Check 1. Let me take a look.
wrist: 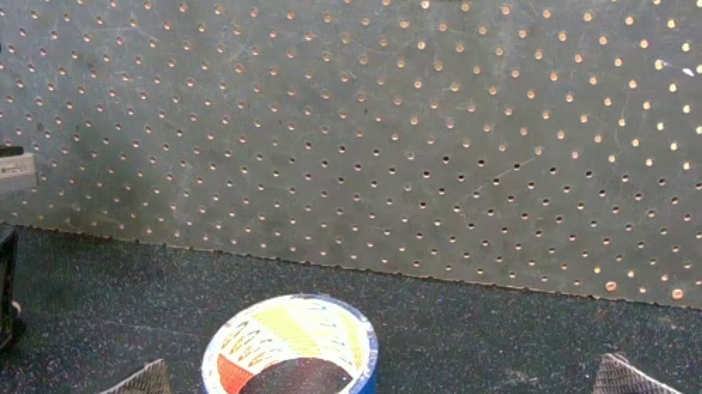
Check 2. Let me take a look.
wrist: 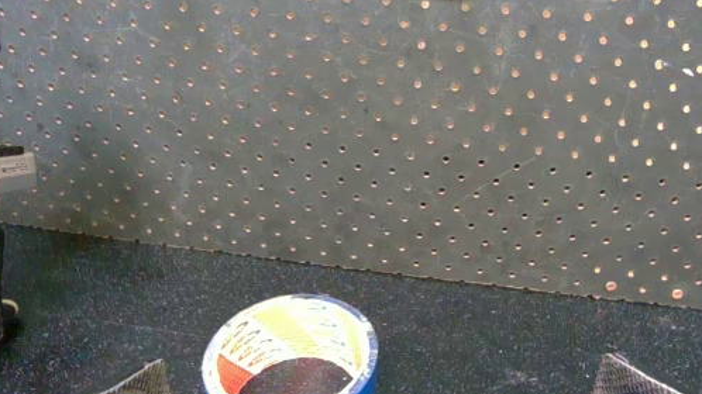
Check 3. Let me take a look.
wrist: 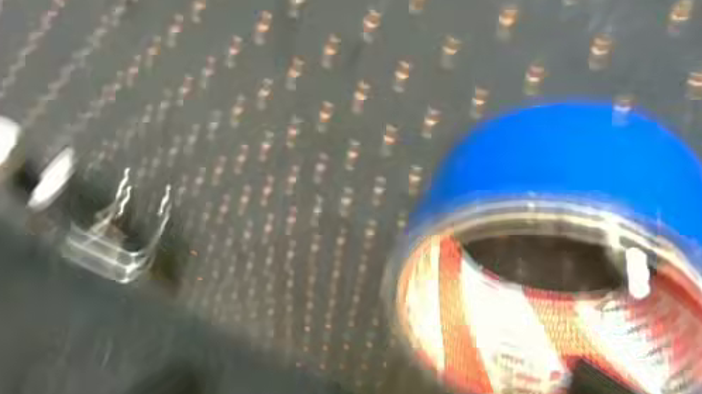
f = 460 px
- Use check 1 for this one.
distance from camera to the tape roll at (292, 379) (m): 0.286
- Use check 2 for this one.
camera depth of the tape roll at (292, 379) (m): 0.286
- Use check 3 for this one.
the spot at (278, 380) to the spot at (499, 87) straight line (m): 0.250
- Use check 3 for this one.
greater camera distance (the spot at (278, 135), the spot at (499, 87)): spot at (278, 135)
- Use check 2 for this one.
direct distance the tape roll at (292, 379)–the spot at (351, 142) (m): 0.169
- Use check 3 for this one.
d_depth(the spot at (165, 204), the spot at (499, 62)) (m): 0.125
